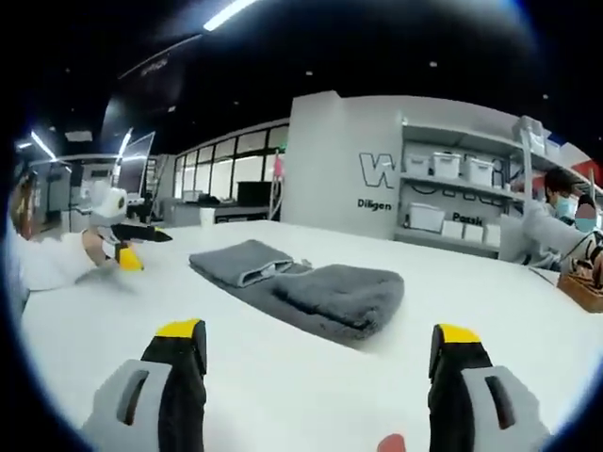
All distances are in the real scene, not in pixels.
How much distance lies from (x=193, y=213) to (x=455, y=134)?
316.4 cm

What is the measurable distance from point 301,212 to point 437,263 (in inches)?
99.53

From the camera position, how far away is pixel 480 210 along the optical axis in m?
1.837

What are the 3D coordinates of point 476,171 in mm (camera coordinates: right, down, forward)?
(1579, -609, 1363)

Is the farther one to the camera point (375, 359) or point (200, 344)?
point (375, 359)

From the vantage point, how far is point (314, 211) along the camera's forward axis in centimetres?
290.5

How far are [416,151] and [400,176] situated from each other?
30.14 inches

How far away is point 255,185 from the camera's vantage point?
3.873 metres

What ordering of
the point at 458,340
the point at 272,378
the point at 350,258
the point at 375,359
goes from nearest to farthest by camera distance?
the point at 458,340 → the point at 272,378 → the point at 375,359 → the point at 350,258

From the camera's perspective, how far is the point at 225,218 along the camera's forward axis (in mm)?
2391

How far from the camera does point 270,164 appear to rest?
12.651 feet

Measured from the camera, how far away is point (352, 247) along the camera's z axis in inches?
27.70

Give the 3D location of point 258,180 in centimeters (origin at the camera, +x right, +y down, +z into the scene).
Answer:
(-114.5, -117.0, 405.1)

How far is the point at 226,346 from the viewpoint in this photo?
16.8cm

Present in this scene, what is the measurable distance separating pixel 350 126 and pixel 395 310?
284.9 centimetres

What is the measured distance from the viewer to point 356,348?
18.6cm

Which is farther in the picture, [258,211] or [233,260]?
[258,211]

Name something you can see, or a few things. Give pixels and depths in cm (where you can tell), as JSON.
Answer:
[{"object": "lettered wall", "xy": [377, 169], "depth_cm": 244.9}, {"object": "person", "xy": [556, 221]}]
